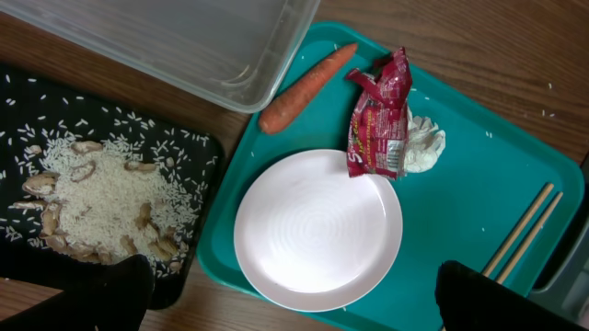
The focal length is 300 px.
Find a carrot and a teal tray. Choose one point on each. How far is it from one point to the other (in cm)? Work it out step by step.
Carrot: at (287, 106), depth ≈ 29.2 cm
Teal tray: at (467, 199), depth ≈ 36.9 cm
Offset across the image ≈ 24.3 cm
Depth offset = 36.9 − 29.2 = 7.7 cm
Distance = √(offset across the image² + depth offset²) = √(24.3² + 7.7²) = 25.5 cm
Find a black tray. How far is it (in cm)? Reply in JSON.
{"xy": [31, 265], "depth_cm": 30.1}
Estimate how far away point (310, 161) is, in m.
0.318
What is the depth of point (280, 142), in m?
0.326
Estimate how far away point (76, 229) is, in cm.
30.3
